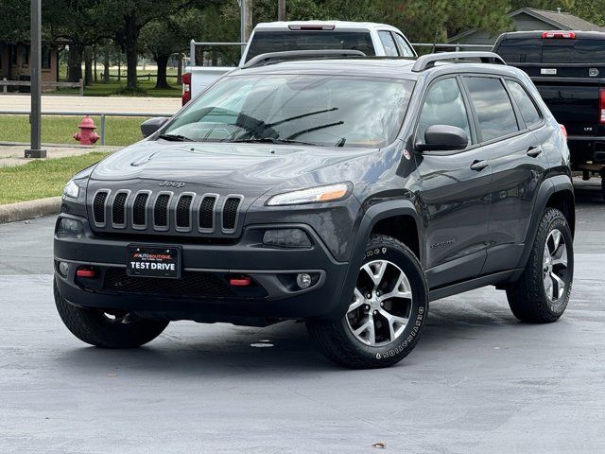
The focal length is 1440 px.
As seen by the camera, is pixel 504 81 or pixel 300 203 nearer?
pixel 300 203

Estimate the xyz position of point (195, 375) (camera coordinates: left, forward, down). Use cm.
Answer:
(57, 763, 79)

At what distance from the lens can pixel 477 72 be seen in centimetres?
923

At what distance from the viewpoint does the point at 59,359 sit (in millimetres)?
8047

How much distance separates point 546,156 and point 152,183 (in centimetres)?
319

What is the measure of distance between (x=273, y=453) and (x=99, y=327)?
8.33 ft

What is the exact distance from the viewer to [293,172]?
752cm

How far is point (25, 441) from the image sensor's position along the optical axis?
616 centimetres

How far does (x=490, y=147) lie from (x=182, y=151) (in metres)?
2.08

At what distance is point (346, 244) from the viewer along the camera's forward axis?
24.4 feet

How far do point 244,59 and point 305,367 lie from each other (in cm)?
1156

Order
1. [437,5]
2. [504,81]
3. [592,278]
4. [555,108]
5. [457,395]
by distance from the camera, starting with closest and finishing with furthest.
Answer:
1. [457,395]
2. [504,81]
3. [592,278]
4. [555,108]
5. [437,5]

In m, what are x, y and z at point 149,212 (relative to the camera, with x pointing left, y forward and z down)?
(0.79, 7.41, -0.08)

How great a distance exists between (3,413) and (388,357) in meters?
2.15

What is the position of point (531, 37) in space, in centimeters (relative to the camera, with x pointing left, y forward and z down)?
(-316, 1984, -262)

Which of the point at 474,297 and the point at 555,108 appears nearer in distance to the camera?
the point at 474,297

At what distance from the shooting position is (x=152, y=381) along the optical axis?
24.4 ft

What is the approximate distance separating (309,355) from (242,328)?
1047mm

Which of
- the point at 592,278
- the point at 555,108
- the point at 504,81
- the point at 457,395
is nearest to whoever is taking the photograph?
the point at 457,395

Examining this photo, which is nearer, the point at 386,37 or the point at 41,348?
the point at 41,348

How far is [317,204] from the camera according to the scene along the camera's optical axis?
7.36m

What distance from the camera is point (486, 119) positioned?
29.9 ft

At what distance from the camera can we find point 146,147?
8.30 meters
